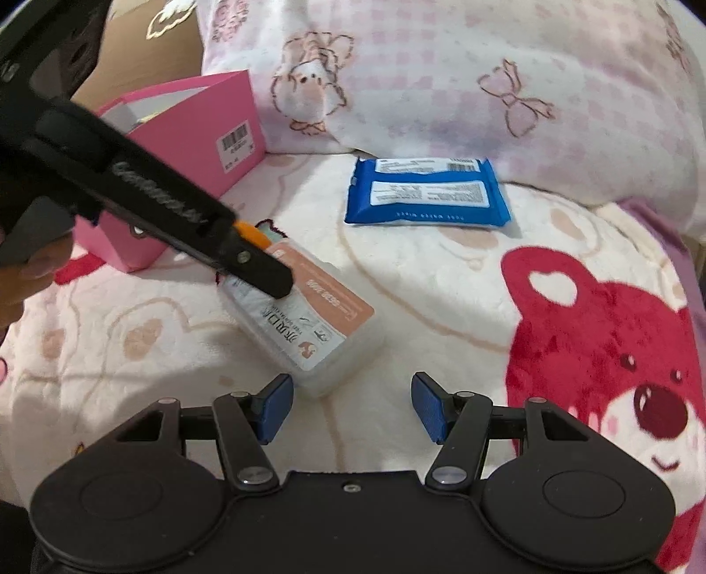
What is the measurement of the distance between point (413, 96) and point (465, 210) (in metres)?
0.134

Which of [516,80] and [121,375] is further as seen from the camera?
[516,80]

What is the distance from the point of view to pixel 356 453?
0.145 meters

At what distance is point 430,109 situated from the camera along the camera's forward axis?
0.263 meters

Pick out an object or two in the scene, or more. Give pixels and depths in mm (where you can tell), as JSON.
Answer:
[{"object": "bed blanket", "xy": [441, 287], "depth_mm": 206}, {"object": "clear plastic box", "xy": [326, 340]}]

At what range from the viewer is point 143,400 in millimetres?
164

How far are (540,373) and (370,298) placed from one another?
0.112m

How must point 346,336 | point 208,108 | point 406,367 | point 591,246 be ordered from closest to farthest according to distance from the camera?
point 346,336, point 406,367, point 591,246, point 208,108

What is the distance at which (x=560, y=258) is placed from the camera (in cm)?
21.3

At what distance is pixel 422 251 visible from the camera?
0.749 ft

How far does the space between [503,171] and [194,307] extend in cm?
28.9

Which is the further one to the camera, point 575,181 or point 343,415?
point 575,181

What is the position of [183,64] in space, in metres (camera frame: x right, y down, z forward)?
(-0.284, -0.407, 0.389)

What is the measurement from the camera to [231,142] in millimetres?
285

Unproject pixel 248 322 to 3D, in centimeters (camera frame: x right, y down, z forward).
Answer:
(-5.4, 0.9, 16.8)

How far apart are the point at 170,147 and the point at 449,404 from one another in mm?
275

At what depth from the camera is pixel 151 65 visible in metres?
0.399

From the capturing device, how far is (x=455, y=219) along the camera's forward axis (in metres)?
0.238
